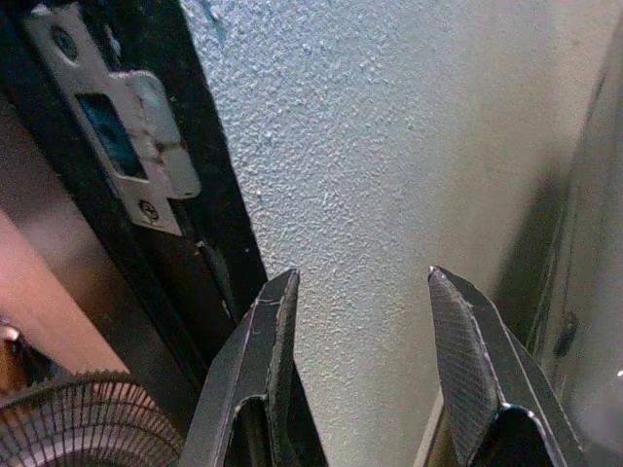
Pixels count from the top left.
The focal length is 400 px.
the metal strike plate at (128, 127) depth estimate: 13 cm
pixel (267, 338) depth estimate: 8 cm
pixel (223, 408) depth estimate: 7 cm
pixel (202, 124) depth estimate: 14 cm
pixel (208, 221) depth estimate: 16 cm
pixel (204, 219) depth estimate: 16 cm
